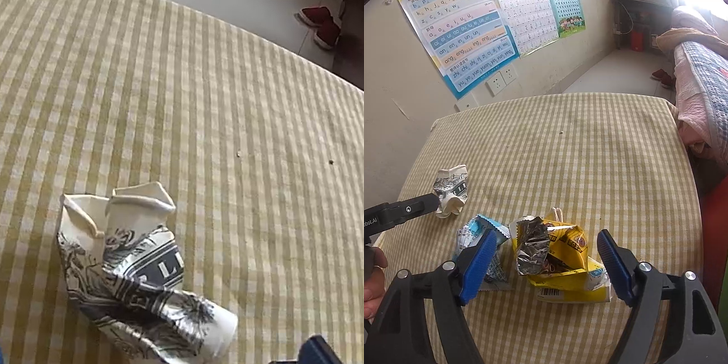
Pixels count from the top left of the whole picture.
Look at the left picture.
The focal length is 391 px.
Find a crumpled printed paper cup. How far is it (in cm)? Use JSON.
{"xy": [138, 279], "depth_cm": 13.5}
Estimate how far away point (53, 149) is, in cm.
18.4
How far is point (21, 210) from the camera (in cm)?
16.7
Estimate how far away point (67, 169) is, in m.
0.182
